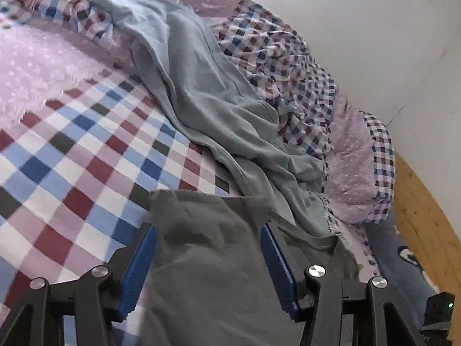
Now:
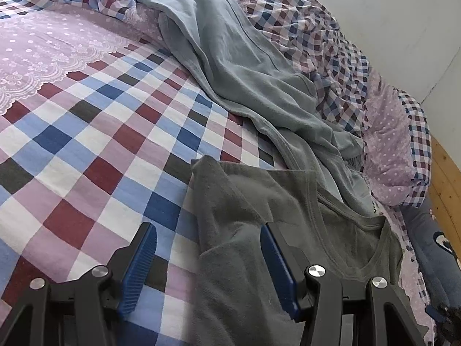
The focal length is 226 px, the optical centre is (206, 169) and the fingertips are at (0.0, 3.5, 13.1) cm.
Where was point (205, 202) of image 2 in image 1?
[158, 228]
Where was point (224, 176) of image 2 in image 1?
[178, 208]
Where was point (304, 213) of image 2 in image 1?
[254, 235]
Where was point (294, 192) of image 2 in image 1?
[245, 217]
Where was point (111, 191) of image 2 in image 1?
[84, 217]
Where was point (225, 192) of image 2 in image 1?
[177, 219]
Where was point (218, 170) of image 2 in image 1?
[172, 202]
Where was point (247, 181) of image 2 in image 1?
[201, 208]
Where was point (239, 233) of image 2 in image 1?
[186, 254]
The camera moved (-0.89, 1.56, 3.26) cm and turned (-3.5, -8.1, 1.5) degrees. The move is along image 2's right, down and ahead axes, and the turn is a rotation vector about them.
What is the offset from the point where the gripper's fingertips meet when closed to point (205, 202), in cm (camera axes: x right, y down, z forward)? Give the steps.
Match in image 1: (158, 228)
Lens distortion: too large to triangulate
Depth ≈ 14.9 cm
Right of the camera = (x − centre x) × depth ÷ focal length = (205 − 206) × 14.9 ÷ 226 = -0.1 cm
Down from the camera = (y − centre y) × depth ÷ focal length = (202 − 169) × 14.9 ÷ 226 = 2.2 cm
Offset = (right, down, depth) − fingertips = (-0.1, 2.2, 14.9) − (0.0, 3.5, 13.1) = (-0.1, -1.3, 1.8) cm
Is that point where the fingertips would close? no
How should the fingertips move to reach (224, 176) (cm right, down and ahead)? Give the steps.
Match in image 1: (178, 208)
Lens distortion: small
Without the rotation = (178, 208) rotated by (3.5, 8.1, -1.5) degrees = (211, 194)
Shift in y = 194 − 176 = 18 px
Pixels from centre = 194 − 169 = 25 px
Depth = (focal length × move down − pixels from centre × move ahead) ÷ shift = (226 × 1.56 − 25 × 3.26) ÷ 18 = (352.56 − 81.5) ÷ 18 = 271.06 ÷ 18 = 15.1 cm
Right of the camera = (x − centre x) × depth ÷ focal length = (224 − 206) × 15.1 ÷ 226 = 1.2 cm
Down from the camera = (y − centre y) × depth ÷ focal length = (176 − 169) × 15.1 ÷ 226 = 0.5 cm
Offset = (right, down, depth) − fingertips = (1.2, 0.5, 15.1) − (0.0, 3.5, 13.1) = (1.2, -3.0, 2.0) cm
Is that point where the fingertips would close? no
